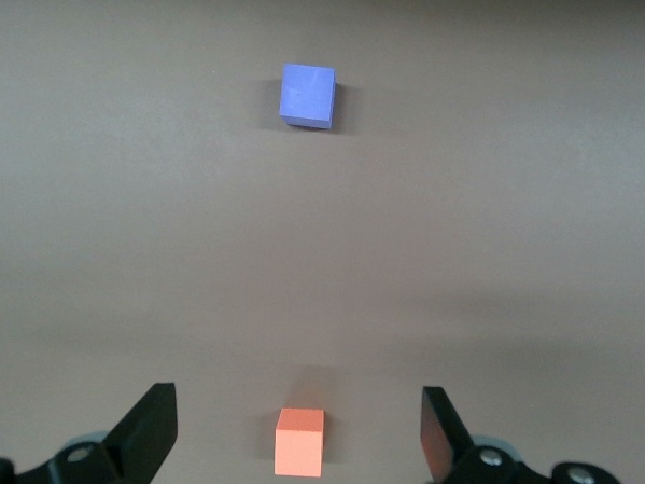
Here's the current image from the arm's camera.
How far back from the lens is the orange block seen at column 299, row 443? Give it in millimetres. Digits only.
536
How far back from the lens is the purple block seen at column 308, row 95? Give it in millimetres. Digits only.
488
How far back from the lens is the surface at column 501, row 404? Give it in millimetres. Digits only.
579
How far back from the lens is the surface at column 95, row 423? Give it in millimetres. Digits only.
606
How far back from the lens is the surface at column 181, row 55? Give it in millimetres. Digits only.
544
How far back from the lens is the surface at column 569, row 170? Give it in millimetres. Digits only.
540
